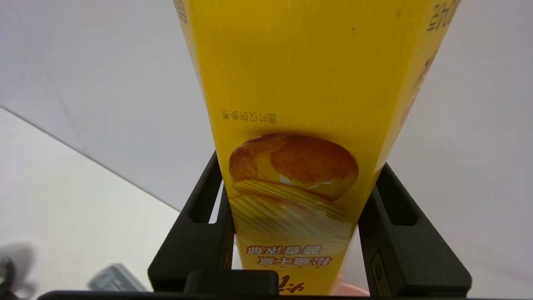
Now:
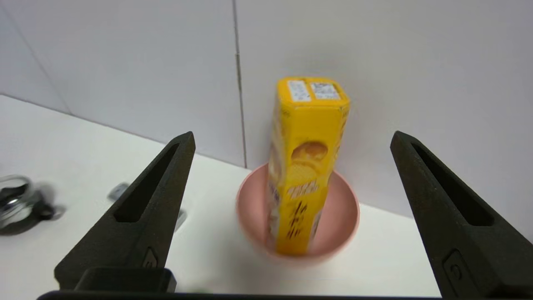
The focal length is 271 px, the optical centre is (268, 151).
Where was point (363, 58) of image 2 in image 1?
[494, 179]
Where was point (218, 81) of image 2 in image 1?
hidden
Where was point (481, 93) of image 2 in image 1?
out of view
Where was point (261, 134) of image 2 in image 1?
hidden
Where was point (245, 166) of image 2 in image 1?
hidden
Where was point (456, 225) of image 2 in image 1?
on the gripper
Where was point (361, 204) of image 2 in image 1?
out of view
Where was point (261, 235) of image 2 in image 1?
out of view
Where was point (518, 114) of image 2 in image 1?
out of view
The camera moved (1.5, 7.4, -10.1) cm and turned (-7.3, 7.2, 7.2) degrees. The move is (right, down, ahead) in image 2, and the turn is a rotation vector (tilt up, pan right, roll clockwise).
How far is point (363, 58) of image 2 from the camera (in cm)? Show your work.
Match in image 1: (494, 179)
Lens distortion: small
Corrected for the turn = (494, 179) rotated by (7.3, -7.2, -7.2) degrees = (441, 119)
Parallax in x = 441 − 363 = 78 px
Pixels from centre = 441 − 268 = 173 px
Depth = (focal length × move right − pixels from centre × move ahead) ÷ parallax = (271 × 1.5 − 173 × (-10.1)) ÷ 78 = (406.5 − (-1747.3)) ÷ 78 = 2153.8 ÷ 78 = 27.6 cm
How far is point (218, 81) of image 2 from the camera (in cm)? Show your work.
Match in image 1: hidden, so can't triangulate
Estimated depth ≈ 36.1 cm
